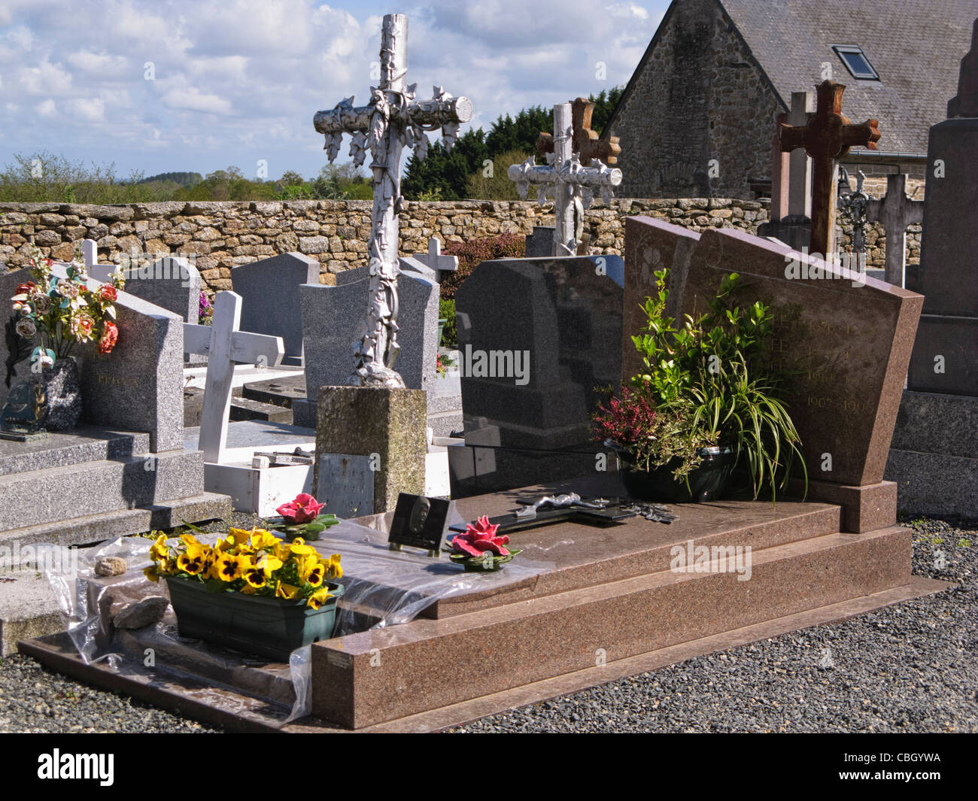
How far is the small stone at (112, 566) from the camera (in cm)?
450.4
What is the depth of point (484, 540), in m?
4.047
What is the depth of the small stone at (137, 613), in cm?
417.6
